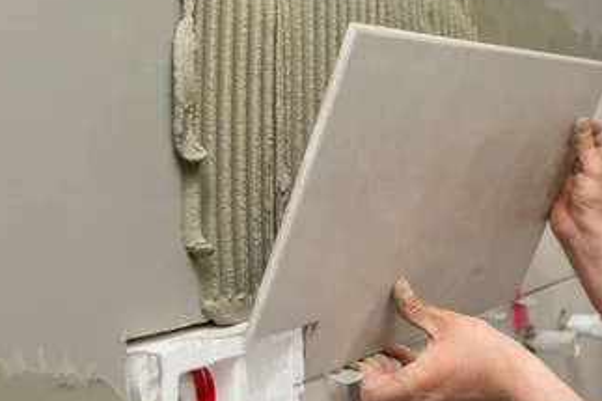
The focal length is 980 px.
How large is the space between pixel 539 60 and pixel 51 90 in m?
0.50

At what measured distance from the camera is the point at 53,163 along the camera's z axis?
61cm

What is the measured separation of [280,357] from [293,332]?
0.9 inches

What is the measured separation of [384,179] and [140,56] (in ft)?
0.80

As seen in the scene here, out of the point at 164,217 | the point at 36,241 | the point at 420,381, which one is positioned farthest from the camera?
the point at 420,381

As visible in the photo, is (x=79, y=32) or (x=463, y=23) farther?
(x=463, y=23)

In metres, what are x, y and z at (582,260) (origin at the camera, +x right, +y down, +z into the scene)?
(0.33, 0.07, 1.16)

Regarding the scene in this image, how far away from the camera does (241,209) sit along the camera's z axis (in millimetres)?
770

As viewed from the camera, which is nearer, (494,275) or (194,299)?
(194,299)

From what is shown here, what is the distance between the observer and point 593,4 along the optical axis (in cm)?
165

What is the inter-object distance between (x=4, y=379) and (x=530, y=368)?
1.48 ft

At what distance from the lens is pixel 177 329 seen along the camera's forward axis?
0.73 m

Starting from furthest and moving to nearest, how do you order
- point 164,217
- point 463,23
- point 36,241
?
1. point 463,23
2. point 164,217
3. point 36,241

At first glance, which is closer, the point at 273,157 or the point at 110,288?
the point at 110,288

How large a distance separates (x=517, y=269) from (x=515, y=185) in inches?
7.9

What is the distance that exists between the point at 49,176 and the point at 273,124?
24 centimetres

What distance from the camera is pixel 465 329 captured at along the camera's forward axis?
0.87 metres

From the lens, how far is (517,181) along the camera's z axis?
104 cm

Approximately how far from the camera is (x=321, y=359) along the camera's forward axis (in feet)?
2.93

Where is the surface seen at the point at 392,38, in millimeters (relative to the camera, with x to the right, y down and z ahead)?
(66, -117, 700)

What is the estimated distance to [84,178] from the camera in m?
0.63

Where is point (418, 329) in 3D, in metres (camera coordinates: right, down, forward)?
(0.12, 0.13, 0.99)

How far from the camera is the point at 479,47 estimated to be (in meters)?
0.81
